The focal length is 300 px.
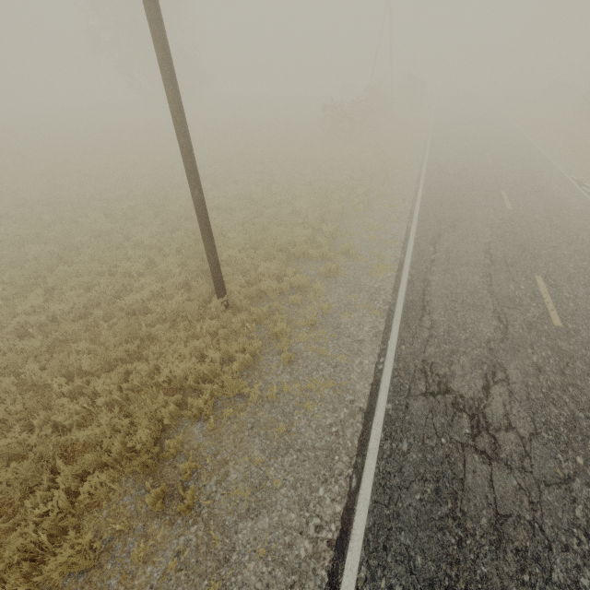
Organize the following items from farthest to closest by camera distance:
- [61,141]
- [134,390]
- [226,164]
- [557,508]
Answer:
[61,141] → [226,164] → [134,390] → [557,508]

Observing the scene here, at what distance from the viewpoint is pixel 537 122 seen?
93.7ft

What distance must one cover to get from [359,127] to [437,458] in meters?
27.3

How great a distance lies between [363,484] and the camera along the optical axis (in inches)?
185

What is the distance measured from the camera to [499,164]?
1739 centimetres

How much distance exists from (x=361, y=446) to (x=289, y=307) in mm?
4089

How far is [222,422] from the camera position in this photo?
5.71 m

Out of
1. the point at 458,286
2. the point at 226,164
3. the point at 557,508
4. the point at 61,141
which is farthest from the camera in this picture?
the point at 61,141

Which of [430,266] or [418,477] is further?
[430,266]

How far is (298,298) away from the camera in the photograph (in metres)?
8.23

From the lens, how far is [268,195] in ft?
45.7

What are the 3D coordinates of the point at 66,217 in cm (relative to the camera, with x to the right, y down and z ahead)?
(-992, -339, 1282)

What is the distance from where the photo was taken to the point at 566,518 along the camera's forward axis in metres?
4.20

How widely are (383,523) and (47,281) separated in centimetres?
1102

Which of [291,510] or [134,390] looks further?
[134,390]

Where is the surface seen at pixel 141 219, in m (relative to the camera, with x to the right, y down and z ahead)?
(-6.48, -3.17, 12.45)

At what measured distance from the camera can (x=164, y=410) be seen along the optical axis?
5.70 metres

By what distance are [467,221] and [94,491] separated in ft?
44.8

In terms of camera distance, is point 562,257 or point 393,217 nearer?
point 562,257

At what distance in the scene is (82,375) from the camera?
6859 mm

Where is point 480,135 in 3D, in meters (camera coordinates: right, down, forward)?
(14.88, -12.81, 23.62)
